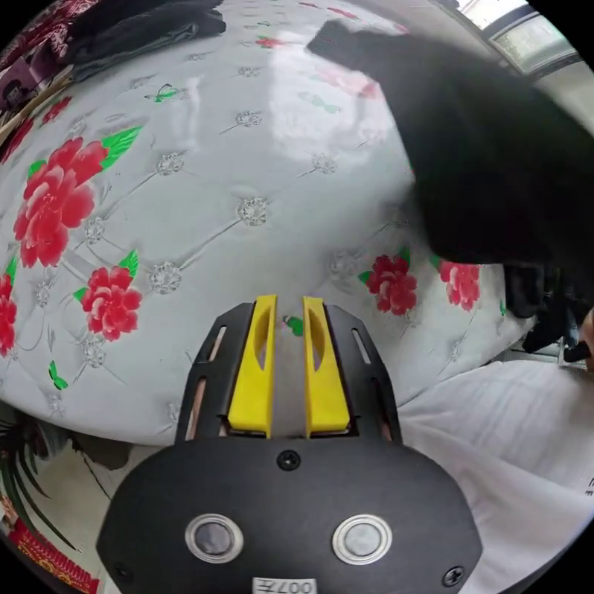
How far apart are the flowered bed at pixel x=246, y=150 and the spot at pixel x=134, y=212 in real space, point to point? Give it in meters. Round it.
Approximately 0.13 metres
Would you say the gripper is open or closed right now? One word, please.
Open
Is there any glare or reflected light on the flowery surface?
Yes, a bright patch of glare.
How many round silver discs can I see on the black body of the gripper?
There are two round silver discs on the gripper's body.
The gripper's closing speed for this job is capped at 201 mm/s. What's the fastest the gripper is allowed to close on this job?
The gripper may close at up to 201 mm/s.
